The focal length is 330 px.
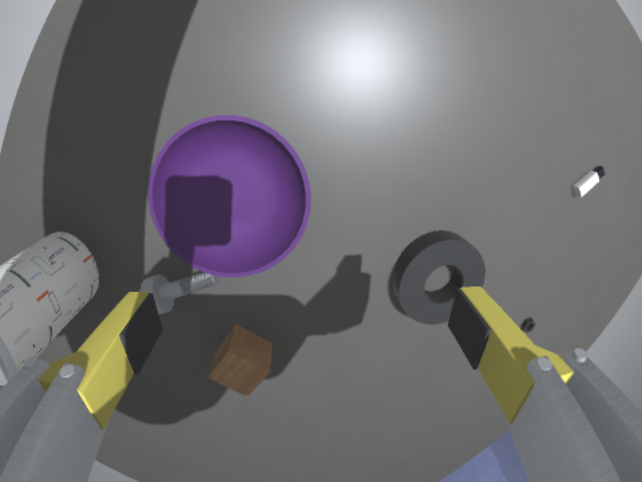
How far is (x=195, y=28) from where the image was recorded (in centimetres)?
16.9

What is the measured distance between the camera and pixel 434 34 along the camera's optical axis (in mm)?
180

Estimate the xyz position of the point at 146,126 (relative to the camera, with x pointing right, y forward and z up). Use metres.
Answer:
(-0.117, 0.189, 0.078)

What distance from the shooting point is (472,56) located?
0.19m

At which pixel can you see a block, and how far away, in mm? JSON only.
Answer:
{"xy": [241, 360], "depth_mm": 220}

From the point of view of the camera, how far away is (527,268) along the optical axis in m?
0.25

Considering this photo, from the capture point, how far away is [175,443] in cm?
31.0

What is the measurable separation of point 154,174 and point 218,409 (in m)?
0.24

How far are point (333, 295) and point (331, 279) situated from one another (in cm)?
1.4

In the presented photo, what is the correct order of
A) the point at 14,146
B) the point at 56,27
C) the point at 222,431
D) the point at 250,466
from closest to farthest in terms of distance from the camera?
the point at 56,27 < the point at 14,146 < the point at 222,431 < the point at 250,466

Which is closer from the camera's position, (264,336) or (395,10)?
(395,10)

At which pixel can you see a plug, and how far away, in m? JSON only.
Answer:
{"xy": [587, 181], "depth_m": 0.214}

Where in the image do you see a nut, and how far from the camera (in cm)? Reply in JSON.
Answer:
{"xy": [528, 324], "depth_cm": 26.6}

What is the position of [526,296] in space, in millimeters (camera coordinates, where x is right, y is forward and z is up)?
(193, 262, -52)

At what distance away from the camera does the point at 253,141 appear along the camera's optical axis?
190 millimetres

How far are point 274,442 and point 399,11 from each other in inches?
16.17

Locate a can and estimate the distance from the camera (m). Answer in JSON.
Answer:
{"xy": [23, 305], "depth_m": 0.134}

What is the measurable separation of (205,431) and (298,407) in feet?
0.38

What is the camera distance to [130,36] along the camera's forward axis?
0.16m

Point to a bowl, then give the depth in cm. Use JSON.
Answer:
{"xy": [229, 196], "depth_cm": 20.8}

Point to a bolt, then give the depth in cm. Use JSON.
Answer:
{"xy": [175, 288], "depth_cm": 21.3}

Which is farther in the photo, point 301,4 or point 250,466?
point 250,466

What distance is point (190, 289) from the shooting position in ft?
0.70
